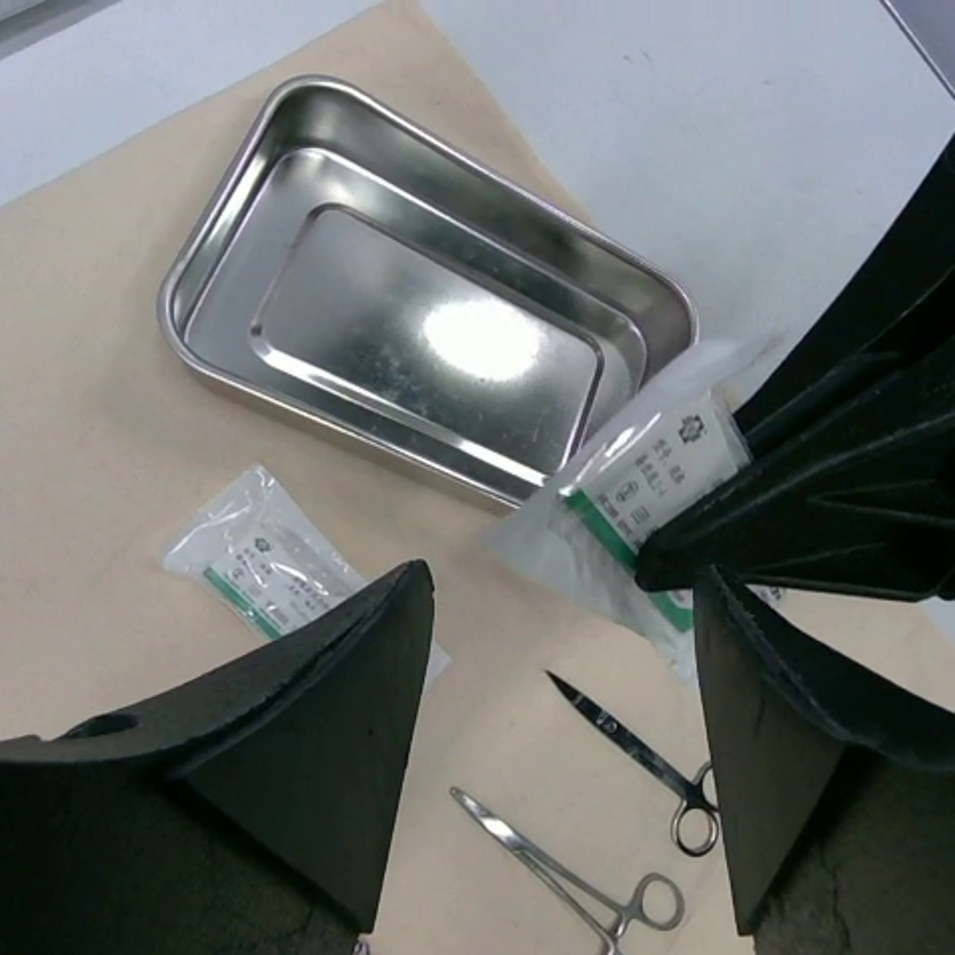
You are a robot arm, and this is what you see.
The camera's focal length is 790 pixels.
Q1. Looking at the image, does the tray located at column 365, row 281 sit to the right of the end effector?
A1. no

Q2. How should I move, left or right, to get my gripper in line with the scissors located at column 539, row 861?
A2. Left, that's it.

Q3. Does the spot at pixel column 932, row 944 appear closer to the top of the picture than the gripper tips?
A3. No.

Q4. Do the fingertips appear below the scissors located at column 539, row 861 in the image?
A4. No.

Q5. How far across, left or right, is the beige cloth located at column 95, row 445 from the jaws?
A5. Looks like 8.1 inches left.

